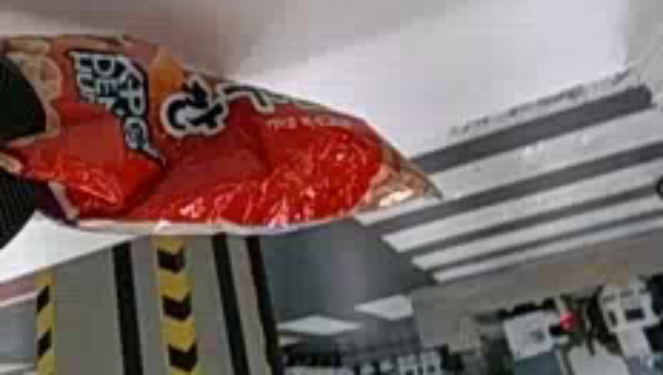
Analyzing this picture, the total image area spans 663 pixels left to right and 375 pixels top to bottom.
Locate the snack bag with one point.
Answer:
(252, 173)

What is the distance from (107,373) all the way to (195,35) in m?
2.321

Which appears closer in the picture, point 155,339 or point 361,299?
point 155,339

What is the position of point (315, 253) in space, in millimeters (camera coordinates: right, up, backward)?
(-122, -430, -4176)

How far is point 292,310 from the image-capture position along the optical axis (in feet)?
20.654

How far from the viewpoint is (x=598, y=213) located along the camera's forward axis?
15.491ft

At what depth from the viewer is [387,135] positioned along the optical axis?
531mm

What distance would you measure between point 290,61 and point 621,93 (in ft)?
8.373

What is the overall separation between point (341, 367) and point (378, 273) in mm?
7763

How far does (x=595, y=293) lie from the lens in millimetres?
9043

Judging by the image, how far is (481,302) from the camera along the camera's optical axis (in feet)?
23.968

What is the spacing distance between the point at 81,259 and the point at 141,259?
0.292m

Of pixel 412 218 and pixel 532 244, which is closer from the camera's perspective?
pixel 412 218

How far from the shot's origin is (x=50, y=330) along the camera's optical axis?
2479 mm

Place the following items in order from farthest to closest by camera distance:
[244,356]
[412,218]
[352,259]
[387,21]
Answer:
[352,259] > [412,218] > [244,356] > [387,21]

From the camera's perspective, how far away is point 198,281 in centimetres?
257.5

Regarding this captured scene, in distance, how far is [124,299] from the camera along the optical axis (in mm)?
1578

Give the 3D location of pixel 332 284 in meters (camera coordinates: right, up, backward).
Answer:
(-0.013, -0.809, -5.330)
